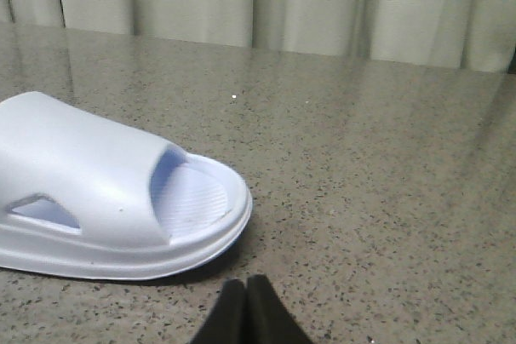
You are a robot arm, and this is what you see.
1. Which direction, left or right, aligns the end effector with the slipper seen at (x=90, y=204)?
left
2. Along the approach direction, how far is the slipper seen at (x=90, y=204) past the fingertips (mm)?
68
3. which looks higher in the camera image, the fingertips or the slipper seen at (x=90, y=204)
the slipper seen at (x=90, y=204)
